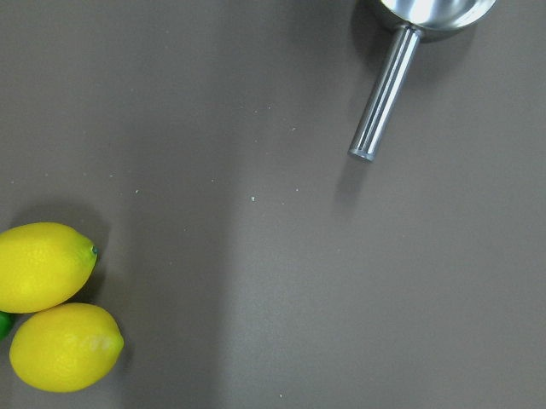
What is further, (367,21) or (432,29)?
(367,21)

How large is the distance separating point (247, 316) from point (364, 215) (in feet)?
0.43

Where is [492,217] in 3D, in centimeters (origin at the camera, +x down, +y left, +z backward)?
(1.2, -17.9, -32.3)

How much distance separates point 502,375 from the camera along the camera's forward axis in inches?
13.32

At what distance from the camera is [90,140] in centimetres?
32.8

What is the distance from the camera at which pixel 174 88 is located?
1.054 ft

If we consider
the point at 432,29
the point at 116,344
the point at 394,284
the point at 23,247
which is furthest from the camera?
the point at 394,284

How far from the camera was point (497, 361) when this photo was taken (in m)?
0.34

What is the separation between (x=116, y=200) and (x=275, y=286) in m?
0.15

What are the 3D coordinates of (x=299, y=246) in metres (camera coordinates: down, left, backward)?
(0.037, -0.022, -0.332)

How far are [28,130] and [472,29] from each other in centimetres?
36.9

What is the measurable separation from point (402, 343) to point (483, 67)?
0.24 meters

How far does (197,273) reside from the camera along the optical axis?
0.34 metres

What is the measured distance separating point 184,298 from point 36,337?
11.2 cm

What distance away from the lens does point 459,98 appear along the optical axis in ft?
1.03

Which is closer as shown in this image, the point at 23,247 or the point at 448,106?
the point at 23,247

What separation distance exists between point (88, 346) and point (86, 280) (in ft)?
0.17

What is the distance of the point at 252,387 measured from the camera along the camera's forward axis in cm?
34.8

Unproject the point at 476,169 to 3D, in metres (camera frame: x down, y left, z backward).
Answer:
(-0.028, -0.164, -0.319)

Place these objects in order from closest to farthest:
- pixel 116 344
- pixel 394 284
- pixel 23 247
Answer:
pixel 23 247 → pixel 116 344 → pixel 394 284

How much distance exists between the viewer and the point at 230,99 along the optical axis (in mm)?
321

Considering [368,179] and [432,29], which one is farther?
[368,179]

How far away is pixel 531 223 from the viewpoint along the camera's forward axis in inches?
12.70
